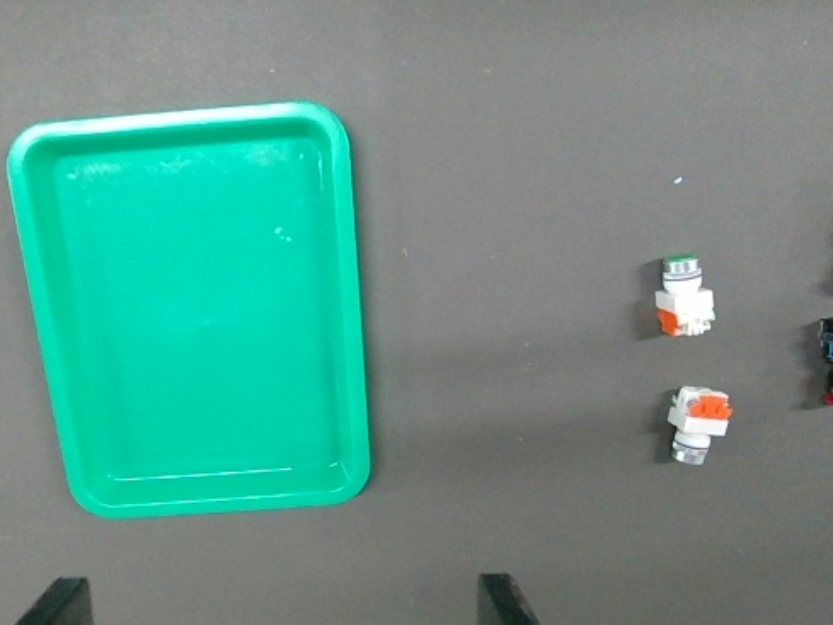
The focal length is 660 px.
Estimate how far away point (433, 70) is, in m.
0.509
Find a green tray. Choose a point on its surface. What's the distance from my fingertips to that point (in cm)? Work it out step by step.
Where the fingertips would meet: at (287, 619), depth ≈ 16.4 cm
Green tray: at (189, 305), depth ≈ 55.9 cm
Ahead = object depth − fingertip depth = 55.9 − 16.4 = 39.5 cm
Right of the fingertips ≈ -10.7 cm
Down from the fingertips ≈ -11.7 cm
Distance = √(ahead² + right² + down²) = √(39.5² + (-10.7)² + (-11.7)²) = 42.6 cm
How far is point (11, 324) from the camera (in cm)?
56.4
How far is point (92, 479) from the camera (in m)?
0.581
